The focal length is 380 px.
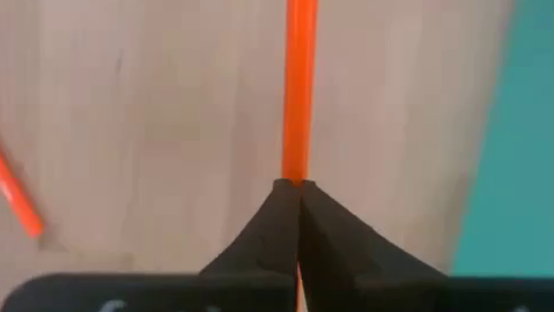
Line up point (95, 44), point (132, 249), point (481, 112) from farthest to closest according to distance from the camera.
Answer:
point (481, 112) > point (132, 249) > point (95, 44)

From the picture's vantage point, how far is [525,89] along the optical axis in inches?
8.59

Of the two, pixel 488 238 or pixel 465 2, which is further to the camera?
pixel 488 238

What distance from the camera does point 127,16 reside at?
0.170 m

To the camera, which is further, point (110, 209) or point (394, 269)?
point (110, 209)

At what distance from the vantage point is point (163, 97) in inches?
7.13

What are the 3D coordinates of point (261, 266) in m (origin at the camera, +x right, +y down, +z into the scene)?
(-0.003, 0.018, 0.062)

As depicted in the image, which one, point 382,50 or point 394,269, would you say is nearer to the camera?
point 394,269

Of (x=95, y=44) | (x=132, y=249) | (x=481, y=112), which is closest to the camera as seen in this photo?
(x=95, y=44)

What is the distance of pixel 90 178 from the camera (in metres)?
0.182

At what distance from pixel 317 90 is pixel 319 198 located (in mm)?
110

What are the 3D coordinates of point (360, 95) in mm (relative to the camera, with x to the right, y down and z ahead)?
(44, -32, 200)

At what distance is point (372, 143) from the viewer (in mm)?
208

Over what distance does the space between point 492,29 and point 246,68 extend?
0.136 meters

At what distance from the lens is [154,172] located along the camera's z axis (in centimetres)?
18.8

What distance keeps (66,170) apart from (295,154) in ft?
0.434

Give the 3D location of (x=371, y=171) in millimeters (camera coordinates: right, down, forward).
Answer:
(52, 8, 211)

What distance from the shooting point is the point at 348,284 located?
62 millimetres

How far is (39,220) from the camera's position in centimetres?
18.1

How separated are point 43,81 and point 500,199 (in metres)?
0.257

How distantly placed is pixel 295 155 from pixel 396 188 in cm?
12.9

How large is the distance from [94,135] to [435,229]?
195mm

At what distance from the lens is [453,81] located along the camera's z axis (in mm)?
209
